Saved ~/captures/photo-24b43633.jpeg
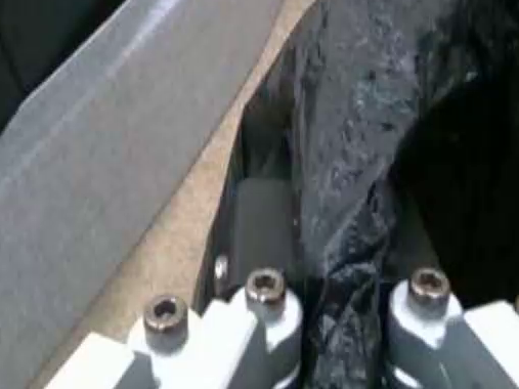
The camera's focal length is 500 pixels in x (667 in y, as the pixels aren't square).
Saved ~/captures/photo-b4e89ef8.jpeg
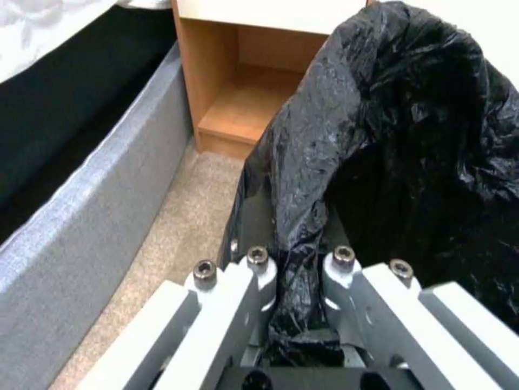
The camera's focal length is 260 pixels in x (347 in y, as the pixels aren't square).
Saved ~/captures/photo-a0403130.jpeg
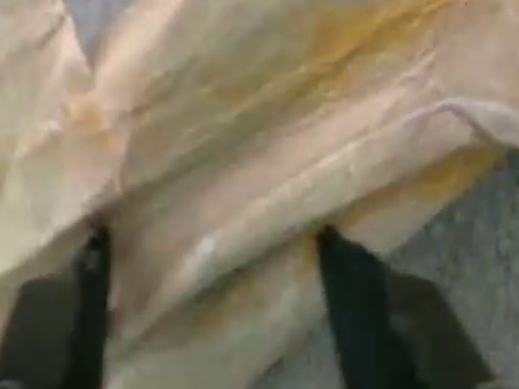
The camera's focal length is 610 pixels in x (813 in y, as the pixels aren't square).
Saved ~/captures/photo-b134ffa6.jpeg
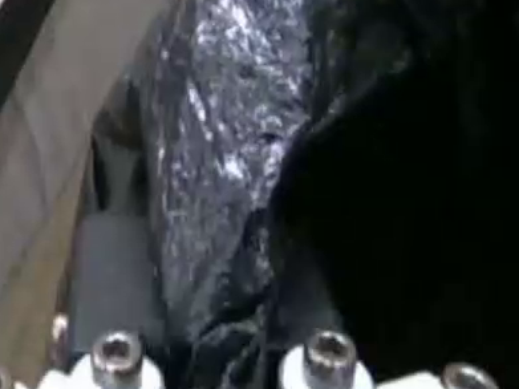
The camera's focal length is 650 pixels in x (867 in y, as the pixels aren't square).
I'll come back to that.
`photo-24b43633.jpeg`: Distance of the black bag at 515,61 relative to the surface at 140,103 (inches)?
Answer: 17.1 inches.
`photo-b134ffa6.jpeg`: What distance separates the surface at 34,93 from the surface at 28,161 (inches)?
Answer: 2.1 inches.
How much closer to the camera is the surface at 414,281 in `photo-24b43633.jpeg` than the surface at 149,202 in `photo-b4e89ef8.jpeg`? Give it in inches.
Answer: 19.2 inches.
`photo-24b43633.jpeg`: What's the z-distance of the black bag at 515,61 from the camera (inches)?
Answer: 5.7 inches.
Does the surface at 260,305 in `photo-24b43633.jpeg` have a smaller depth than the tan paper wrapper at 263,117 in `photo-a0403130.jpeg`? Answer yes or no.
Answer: Yes.
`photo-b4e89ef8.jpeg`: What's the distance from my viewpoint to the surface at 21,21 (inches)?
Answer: 11.9 inches.
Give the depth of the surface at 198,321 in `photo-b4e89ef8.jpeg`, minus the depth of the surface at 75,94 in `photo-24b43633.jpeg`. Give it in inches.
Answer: -15.5 inches.
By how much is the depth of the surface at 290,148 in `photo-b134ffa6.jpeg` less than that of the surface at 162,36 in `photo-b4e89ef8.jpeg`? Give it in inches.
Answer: 20.1 inches.
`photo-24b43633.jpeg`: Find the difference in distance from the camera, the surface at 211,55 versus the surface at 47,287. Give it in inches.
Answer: 5.5 inches.
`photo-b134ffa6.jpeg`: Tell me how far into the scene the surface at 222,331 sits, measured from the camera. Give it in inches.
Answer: 3.7 inches.
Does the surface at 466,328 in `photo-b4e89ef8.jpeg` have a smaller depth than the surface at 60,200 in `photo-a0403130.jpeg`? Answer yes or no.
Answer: Yes.
